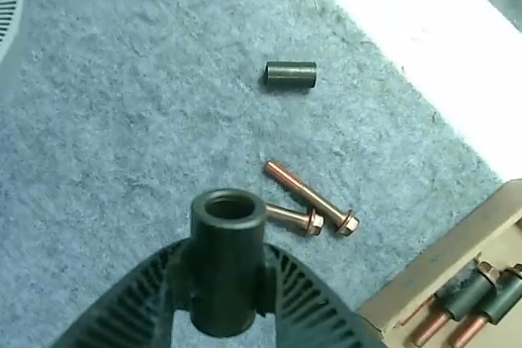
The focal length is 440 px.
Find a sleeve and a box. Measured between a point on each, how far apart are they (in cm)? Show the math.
Sleeve: pixel (227, 229), depth ≈ 9.8 cm
Box: pixel (435, 274), depth ≈ 26.8 cm
Gap across the image ≈ 12.7 cm
Depth gap = 26.8 - 9.8 = 17.0 cm
Straight-line distance = sqrt(gap across the image^2 + depth gap^2) = sqrt(12.7^2 + 17.0^2) = 21.2 cm
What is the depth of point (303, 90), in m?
0.320
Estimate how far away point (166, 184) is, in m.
0.306
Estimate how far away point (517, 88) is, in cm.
33.2
